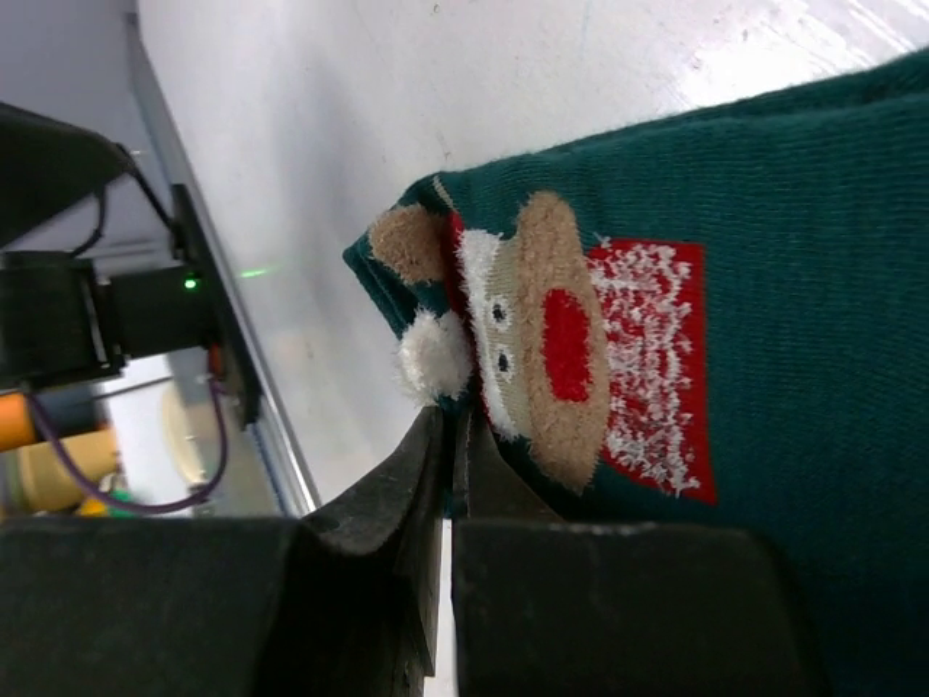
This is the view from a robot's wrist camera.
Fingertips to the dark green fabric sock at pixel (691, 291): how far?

8.1 cm

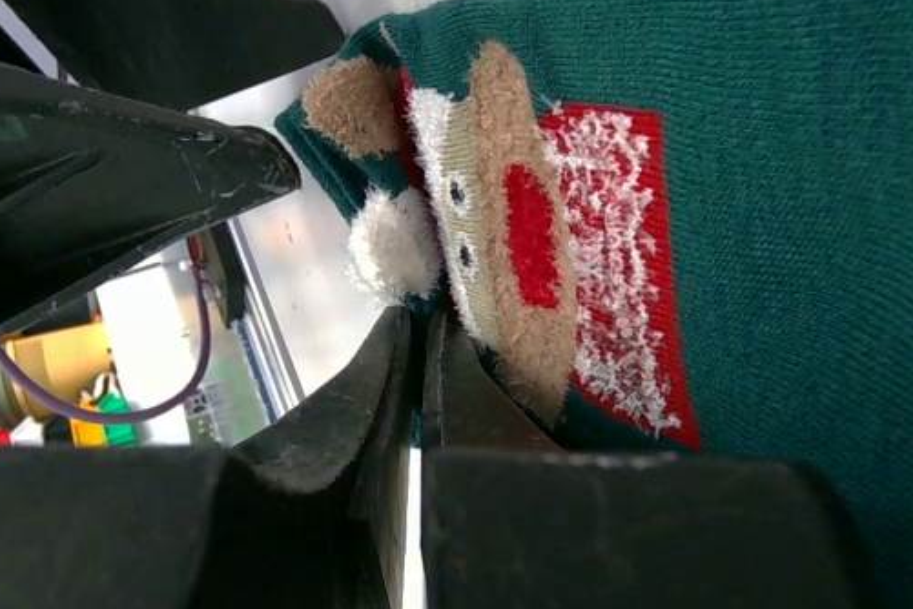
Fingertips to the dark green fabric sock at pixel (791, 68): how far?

10.2 cm

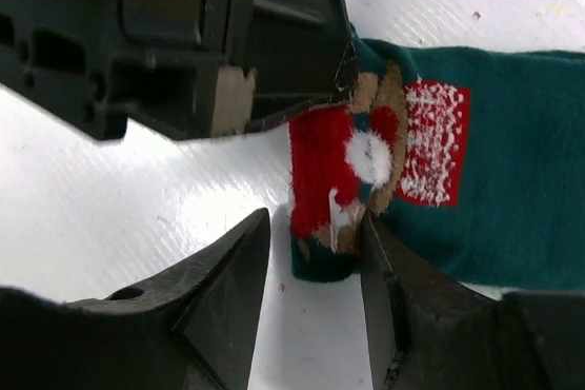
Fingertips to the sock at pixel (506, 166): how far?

6.9 cm

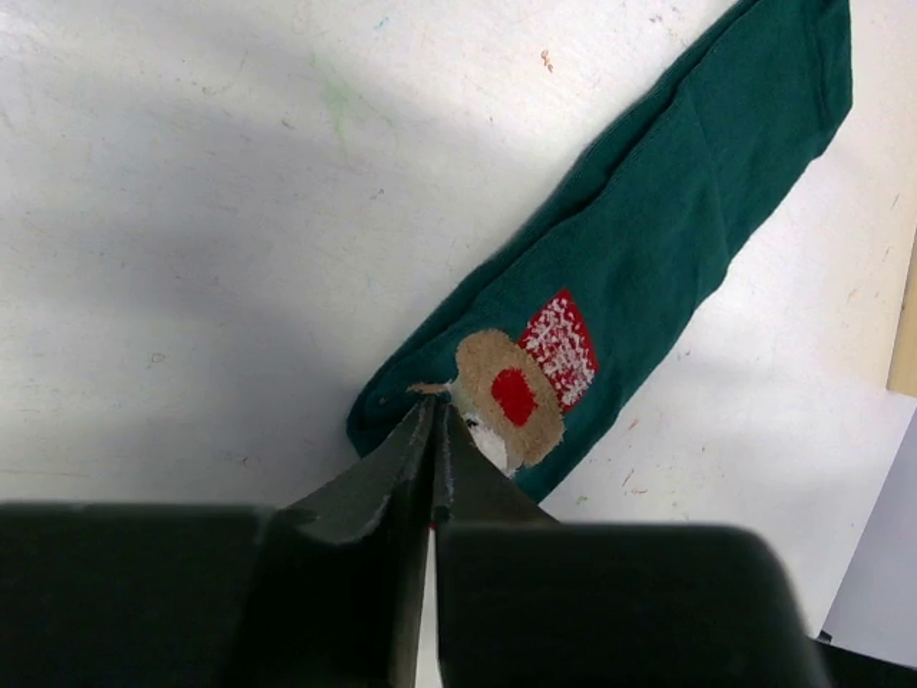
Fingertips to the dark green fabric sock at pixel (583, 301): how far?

6.2 cm

